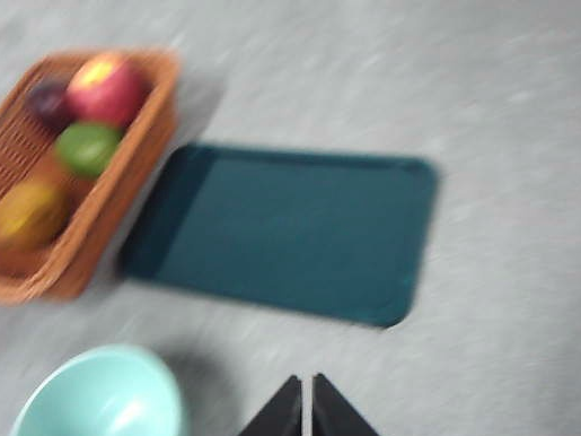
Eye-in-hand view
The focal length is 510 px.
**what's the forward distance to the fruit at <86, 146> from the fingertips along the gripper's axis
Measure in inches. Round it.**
15

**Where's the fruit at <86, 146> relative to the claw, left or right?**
left

